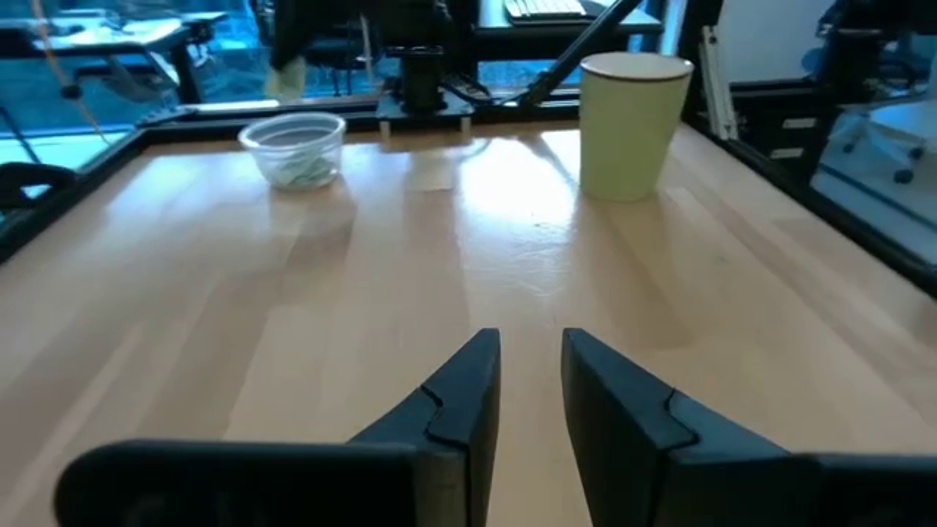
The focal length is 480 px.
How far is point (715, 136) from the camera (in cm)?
58.4
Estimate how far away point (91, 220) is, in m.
0.454
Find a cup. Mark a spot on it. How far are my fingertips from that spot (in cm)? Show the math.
Where the fingertips would meet: pixel (516, 351), depth ≈ 11.0 cm
Cup: pixel (636, 82), depth ≈ 38.8 cm
Ahead = object depth - fingertip depth = 38.8 - 11.0 = 27.8 cm
Right of the fingertips ≈ 12.4 cm
Down from the fingertips ≈ -17.2 cm
Straight-line distance = √(ahead² + right² + down²) = √(27.8² + 12.4² + (-17.2)²) = 35.0 cm
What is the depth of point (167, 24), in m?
1.923
